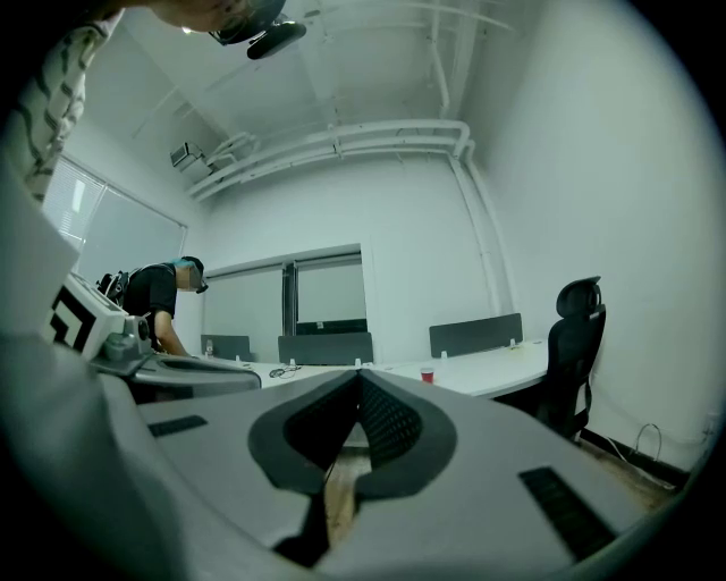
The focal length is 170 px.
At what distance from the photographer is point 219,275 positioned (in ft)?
5.981

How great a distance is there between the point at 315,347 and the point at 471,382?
1.074 metres

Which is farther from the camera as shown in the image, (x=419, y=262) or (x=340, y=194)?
(x=340, y=194)

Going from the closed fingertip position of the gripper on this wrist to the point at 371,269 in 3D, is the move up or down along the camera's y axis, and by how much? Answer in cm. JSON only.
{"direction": "up", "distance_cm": 20.3}

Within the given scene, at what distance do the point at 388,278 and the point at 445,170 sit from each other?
4.609ft

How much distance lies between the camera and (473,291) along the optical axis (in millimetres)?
1307

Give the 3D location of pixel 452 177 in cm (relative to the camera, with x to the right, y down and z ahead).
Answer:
(99.7, -118.2, 153.1)

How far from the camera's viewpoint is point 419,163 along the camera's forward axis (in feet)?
5.284

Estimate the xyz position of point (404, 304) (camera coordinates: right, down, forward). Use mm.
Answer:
(364, 143, 1361)

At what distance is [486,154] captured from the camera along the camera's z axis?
1.305m

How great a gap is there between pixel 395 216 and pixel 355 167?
2.628 ft

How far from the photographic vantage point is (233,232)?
1771mm

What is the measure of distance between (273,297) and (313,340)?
2.367ft

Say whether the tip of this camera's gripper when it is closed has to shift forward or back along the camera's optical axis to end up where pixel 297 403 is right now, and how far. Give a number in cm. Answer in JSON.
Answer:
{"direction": "back", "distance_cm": 4.8}

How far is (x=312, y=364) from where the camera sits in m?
1.275

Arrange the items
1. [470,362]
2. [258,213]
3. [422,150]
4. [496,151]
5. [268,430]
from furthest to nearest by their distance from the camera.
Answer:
[258,213] > [422,150] > [496,151] > [470,362] > [268,430]

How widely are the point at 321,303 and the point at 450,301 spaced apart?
116.3 cm

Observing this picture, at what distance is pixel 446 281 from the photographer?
1.351 meters

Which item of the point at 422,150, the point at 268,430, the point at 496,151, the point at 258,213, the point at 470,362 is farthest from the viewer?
the point at 258,213

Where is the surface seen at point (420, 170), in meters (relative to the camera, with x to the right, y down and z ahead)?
(0.656, -1.260, 1.588)

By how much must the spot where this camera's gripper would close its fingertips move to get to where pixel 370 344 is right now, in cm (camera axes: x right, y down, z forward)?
(8.7, 37.4, 113.1)

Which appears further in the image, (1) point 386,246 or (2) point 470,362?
(1) point 386,246

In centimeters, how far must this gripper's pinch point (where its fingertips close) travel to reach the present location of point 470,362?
118.5

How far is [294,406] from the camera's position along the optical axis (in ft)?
0.182

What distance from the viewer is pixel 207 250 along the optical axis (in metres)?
1.797

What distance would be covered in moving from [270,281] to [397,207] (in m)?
1.507
